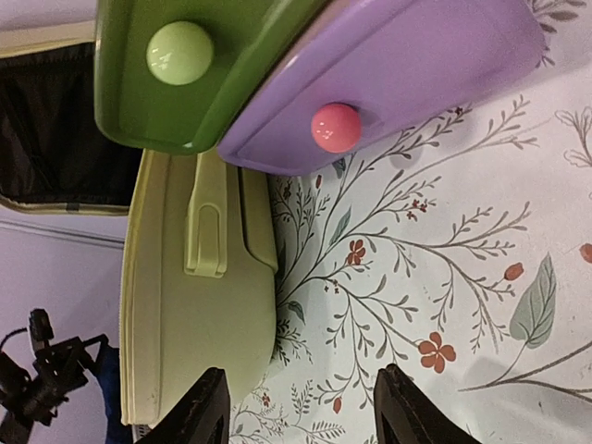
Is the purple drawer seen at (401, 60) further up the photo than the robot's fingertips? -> Yes.
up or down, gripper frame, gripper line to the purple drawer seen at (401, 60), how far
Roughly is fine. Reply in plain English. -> To bring the jaws onto the purple drawer vertically in the wrist view, the gripper should travel 10cm up.
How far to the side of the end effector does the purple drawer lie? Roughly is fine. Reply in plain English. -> Centering the tool tip on the purple drawer calls for a sideways translation of 4cm to the right.
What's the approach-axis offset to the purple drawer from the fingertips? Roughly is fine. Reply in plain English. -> The axial distance from the jaws to the purple drawer is 6cm.
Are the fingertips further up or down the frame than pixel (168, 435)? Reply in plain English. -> The fingertips are further up in the frame.
